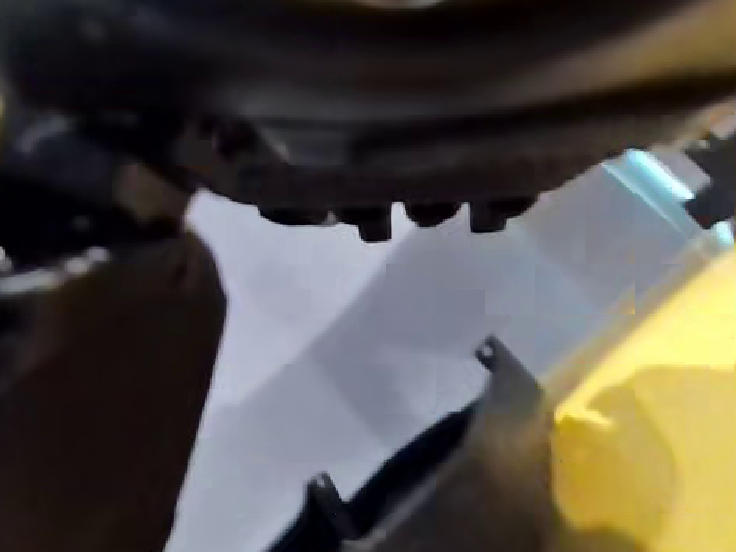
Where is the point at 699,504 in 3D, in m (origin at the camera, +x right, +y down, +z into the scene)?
(0.071, 0.049, 0.102)

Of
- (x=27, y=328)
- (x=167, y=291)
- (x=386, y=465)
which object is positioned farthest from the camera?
(x=386, y=465)

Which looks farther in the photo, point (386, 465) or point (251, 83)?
point (386, 465)

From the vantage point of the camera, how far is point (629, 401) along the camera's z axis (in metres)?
0.104

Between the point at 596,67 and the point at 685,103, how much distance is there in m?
0.013

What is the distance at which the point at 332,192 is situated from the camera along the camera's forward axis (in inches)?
2.77

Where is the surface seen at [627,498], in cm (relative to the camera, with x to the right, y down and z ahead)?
(4.5, 3.8, 8.1)

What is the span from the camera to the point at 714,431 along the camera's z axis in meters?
0.114

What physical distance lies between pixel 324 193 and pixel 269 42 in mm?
23

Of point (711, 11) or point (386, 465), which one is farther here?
point (386, 465)

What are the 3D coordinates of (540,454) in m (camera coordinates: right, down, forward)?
(0.027, 0.028, 0.074)

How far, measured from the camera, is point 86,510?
60 mm

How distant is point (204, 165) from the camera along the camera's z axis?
6.2cm

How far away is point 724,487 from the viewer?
0.333 ft

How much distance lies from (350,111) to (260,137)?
0.012 m

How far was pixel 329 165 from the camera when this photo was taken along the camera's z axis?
0.066 meters

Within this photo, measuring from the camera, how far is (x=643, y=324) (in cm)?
12.7

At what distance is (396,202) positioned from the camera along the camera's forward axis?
0.075 metres

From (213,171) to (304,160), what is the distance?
0.040 feet

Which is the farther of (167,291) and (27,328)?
(167,291)

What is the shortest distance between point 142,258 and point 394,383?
0.451 feet

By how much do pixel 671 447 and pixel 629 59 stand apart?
0.091m

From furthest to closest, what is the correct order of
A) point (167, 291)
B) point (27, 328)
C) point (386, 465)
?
point (386, 465) > point (167, 291) > point (27, 328)
